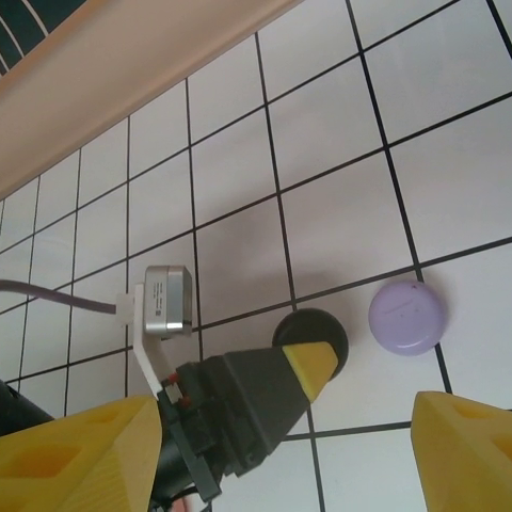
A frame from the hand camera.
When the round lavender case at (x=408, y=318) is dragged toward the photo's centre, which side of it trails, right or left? right
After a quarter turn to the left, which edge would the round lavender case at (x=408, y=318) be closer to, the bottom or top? top
